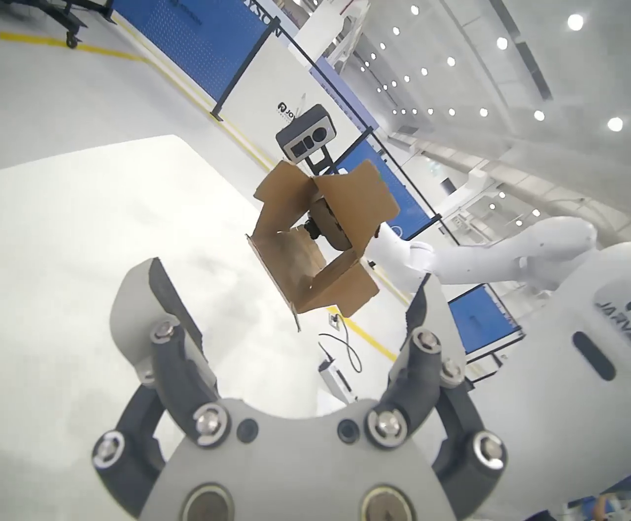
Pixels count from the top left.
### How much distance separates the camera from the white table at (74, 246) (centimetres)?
Roughly 28.6 cm.

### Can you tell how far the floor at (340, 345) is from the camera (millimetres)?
Close to 1770 mm.

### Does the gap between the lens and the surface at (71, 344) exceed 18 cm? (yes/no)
yes

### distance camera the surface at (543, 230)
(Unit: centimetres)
I'd estimate 42.8 cm.

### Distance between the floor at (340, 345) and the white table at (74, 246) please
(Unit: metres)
Roughly 1.715 m in a straight line.

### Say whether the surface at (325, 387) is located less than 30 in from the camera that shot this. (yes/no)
no

